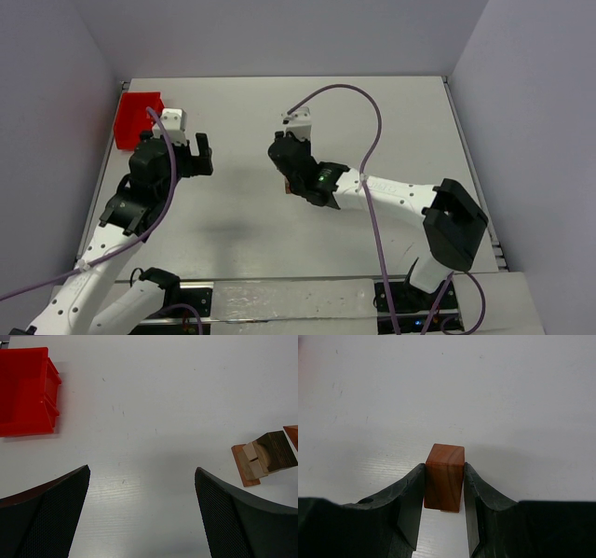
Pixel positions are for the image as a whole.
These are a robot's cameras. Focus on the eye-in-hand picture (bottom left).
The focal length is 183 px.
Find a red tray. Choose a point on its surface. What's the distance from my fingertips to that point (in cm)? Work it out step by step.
Where the fingertips would meet: pixel (140, 469), depth: about 14.9 cm
Red tray: pixel (23, 391), depth: about 43.6 cm
Ahead = object depth - fingertip depth = 43.6 - 14.9 = 28.7 cm
Right of the fingertips: about -29.6 cm
Down from the fingertips: about -15.5 cm
Distance = sqrt(ahead^2 + right^2 + down^2) = sqrt(28.7^2 + (-29.6)^2 + (-15.5)^2) = 44.0 cm
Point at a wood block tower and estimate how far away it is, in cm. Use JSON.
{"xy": [263, 458], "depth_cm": 30.8}
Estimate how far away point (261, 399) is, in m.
0.45
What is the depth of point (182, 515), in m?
0.35
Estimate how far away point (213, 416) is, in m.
0.43
